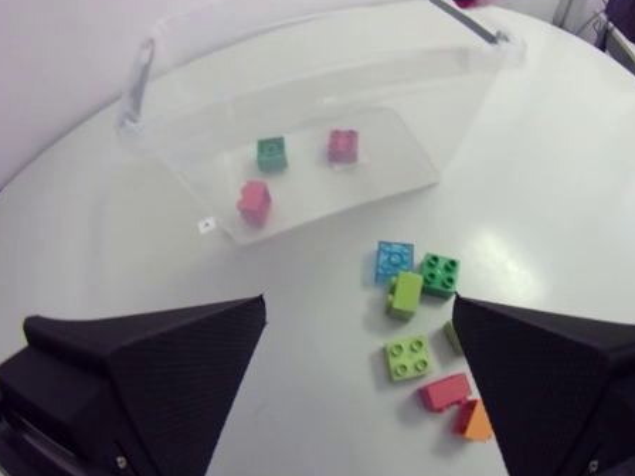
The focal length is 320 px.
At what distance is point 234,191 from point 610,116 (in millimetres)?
622

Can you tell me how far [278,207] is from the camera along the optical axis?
27.2cm

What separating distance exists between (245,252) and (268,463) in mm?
195

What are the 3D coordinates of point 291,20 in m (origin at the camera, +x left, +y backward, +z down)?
(0.033, -0.265, -0.213)

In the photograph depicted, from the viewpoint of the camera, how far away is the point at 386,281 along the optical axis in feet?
0.899

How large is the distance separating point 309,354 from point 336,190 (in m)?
0.143

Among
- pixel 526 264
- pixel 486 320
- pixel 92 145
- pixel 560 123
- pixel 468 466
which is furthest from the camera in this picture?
pixel 92 145

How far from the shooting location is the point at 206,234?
321mm

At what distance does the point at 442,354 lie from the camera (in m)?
0.243

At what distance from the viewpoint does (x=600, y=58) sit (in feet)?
1.542

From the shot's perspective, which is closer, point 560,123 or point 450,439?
point 450,439

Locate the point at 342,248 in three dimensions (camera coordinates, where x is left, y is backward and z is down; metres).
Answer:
(-0.023, -0.299, 0.010)

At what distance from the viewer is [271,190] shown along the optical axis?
9.71 inches

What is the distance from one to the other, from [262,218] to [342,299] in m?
0.099

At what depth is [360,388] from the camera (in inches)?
9.39

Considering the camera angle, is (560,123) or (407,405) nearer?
(407,405)

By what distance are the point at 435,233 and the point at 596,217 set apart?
22.2 centimetres

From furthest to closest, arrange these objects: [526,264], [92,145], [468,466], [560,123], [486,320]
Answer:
[92,145] > [560,123] > [526,264] > [468,466] > [486,320]

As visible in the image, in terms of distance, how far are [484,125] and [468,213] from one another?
0.149 meters

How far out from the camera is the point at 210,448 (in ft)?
0.231

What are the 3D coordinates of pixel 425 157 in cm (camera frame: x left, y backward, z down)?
(-9.7, -27.2, -7.2)

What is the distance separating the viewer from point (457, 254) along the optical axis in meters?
0.284

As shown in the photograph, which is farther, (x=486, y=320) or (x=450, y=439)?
(x=450, y=439)
